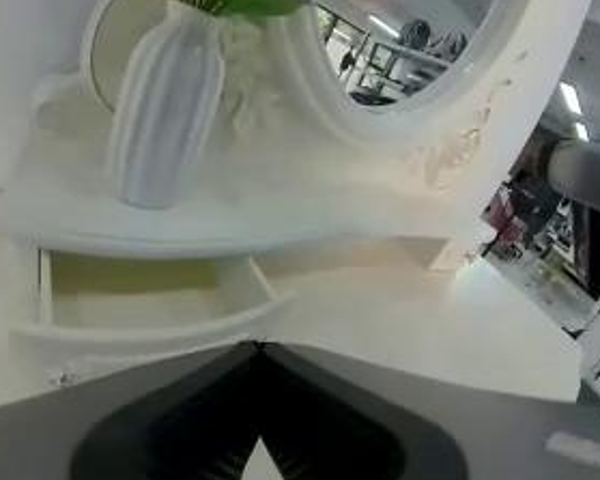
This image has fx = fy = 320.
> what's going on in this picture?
a gripper is facing a white dressing table with an open, empty-looking drawer, a ribbed vase with greenery and a mirror, with a cluttered room in the background.
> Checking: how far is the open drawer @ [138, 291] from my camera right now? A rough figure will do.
23 cm.
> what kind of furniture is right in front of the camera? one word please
vanity
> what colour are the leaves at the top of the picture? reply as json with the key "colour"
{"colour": "green"}
